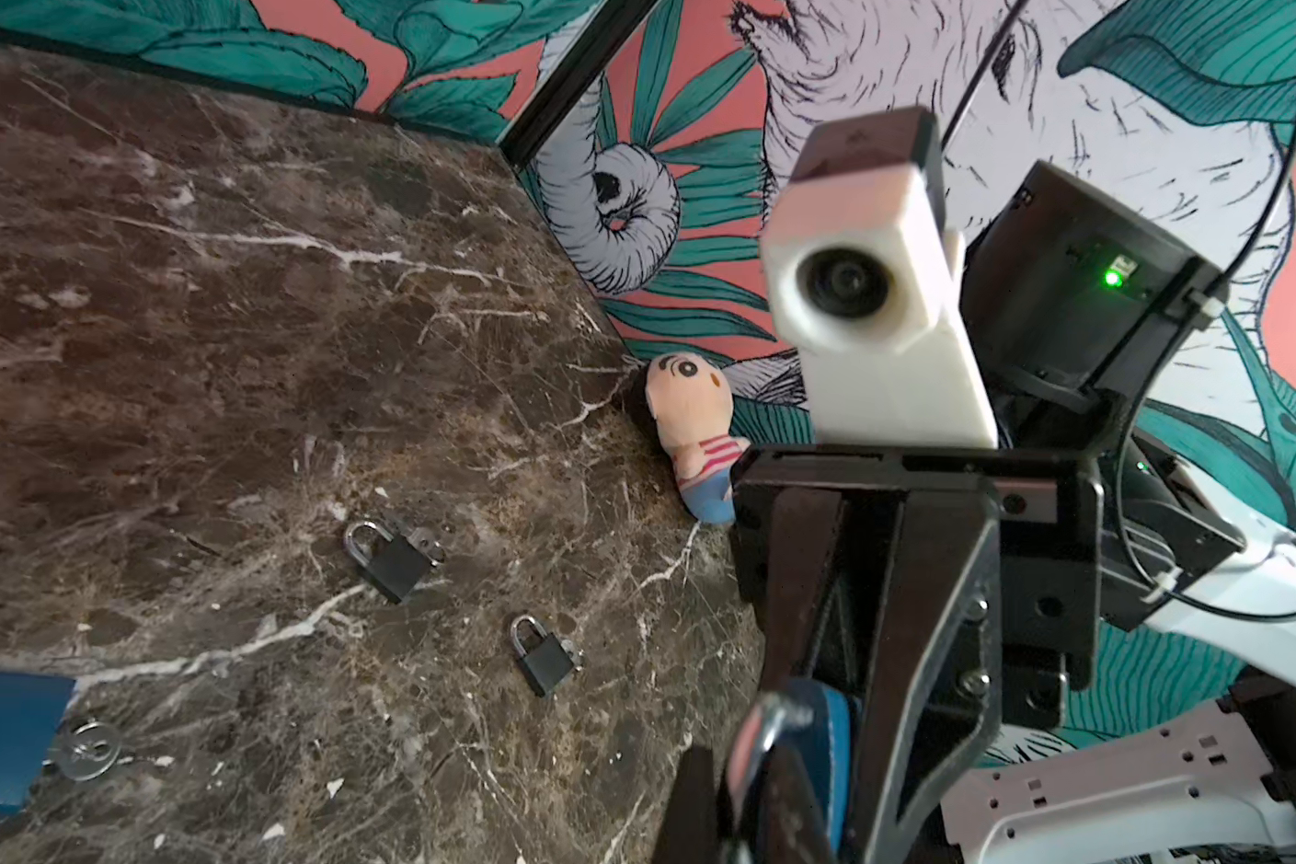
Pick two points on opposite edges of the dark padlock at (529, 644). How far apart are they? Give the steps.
True span ≈ 5.0 cm
Opposite edges: (511, 625), (563, 679)
Apparent span = √((563 - 511)² + (679 - 625)²) = 75 px
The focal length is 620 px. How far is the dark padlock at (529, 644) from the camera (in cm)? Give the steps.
Distance = focal length × true span / apparent span = 620 × 5.0 / 75 = 41.3 cm
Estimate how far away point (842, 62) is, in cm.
65.0
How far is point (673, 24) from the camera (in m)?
0.708
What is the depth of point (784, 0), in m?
0.658
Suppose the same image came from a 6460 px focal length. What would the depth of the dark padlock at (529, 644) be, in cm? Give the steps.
Distance = focal length × true span / apparent span = 6460 × 5.0 / 75 = 430.7 cm
